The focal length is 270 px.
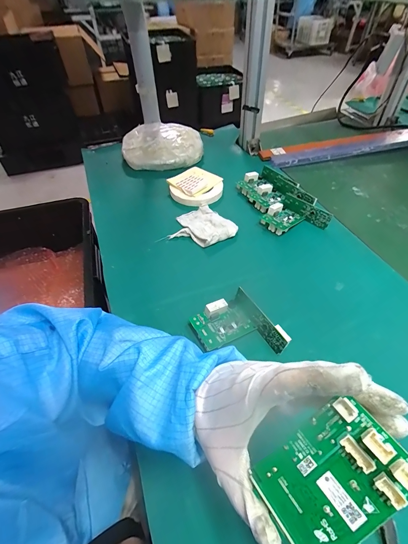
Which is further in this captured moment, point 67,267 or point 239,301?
point 67,267

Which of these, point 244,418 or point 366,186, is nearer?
point 244,418

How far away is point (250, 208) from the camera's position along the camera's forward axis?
56.8cm

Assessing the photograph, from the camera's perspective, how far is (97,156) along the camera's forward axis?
0.715 m

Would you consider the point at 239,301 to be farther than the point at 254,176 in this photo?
No

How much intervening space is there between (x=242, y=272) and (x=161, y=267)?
0.139m

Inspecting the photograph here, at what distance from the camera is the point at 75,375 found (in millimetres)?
289

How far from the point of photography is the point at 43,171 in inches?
81.71

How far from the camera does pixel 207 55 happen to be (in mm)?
2076

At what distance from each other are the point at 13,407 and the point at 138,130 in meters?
0.671

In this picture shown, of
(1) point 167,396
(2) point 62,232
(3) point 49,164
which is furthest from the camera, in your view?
(3) point 49,164

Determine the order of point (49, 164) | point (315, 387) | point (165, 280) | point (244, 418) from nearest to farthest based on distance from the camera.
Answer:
point (315, 387) < point (244, 418) < point (165, 280) < point (49, 164)

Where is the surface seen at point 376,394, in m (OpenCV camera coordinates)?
(0.100, 0.071, 0.158)

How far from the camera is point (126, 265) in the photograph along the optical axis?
0.466 metres

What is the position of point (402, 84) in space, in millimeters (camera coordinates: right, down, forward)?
(525, -496, 721)

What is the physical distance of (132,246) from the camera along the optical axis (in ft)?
1.615

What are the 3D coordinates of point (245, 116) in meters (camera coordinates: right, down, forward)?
(0.099, -0.375, 0.659)

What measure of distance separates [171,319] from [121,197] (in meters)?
0.311

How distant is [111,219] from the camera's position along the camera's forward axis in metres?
0.545

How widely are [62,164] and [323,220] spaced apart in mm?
2156

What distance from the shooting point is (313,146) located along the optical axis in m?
0.698

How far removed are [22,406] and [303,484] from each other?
22.0cm

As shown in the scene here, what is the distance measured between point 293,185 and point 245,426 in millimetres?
497
